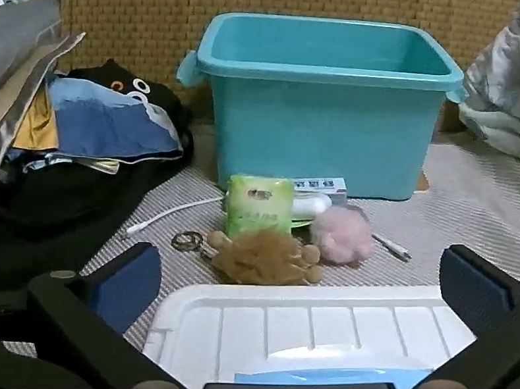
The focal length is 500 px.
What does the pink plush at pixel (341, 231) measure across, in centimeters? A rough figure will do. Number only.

5

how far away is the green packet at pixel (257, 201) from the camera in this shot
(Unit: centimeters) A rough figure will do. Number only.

41

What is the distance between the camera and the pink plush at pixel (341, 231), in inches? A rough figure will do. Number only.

17

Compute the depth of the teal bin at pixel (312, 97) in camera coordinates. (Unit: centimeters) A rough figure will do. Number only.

47

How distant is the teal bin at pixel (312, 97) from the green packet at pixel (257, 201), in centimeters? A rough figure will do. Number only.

12

